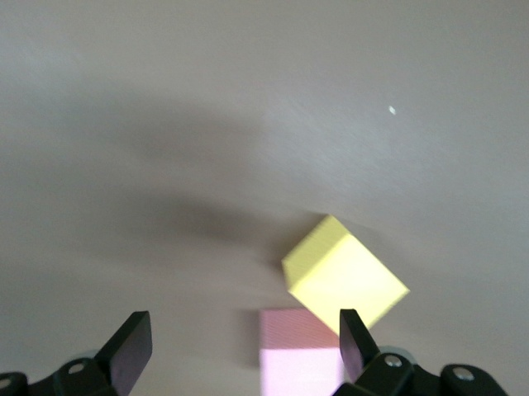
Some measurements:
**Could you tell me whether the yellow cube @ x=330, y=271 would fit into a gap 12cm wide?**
yes

